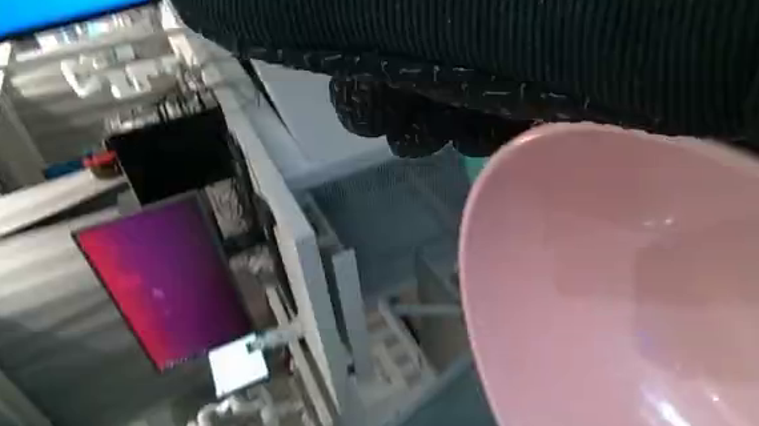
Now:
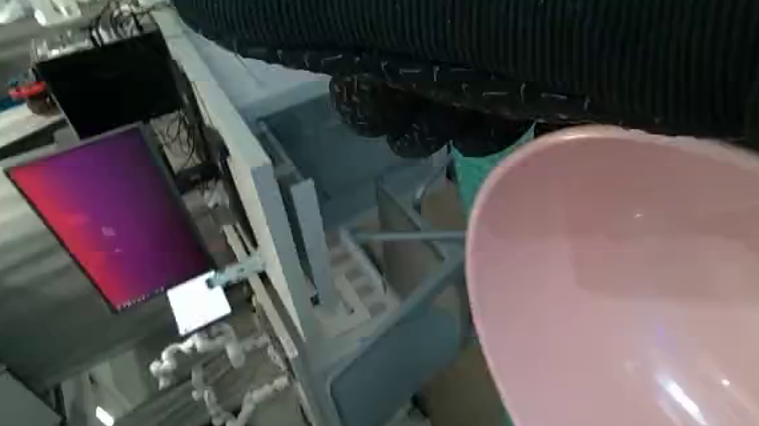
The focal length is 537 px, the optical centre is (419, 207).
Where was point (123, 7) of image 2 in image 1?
[189, 85]
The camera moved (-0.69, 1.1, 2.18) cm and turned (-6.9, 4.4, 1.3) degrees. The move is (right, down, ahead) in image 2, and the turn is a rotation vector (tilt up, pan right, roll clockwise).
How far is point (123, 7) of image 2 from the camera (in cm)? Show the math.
Same point in image 1: (189, 85)
Lens distortion: small
Corrected for the turn = (189, 85) rotated by (6.9, -4.4, -1.3) degrees = (125, 15)
Shift in y = 15 - 7 = 8 px, too small to triangulate
Estimated depth ~ 110.2 cm
